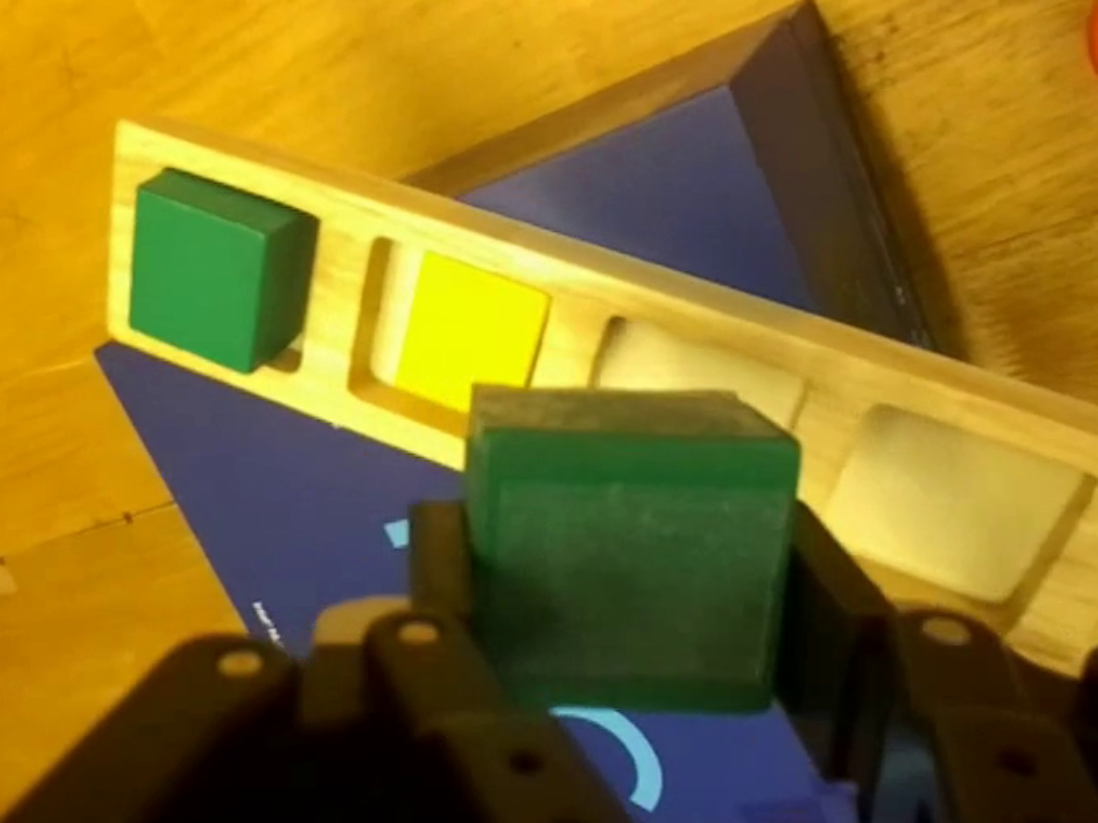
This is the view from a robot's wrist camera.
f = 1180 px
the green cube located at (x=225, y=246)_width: 38 mm
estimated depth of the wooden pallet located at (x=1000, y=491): 218 mm
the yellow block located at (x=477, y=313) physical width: 27 mm
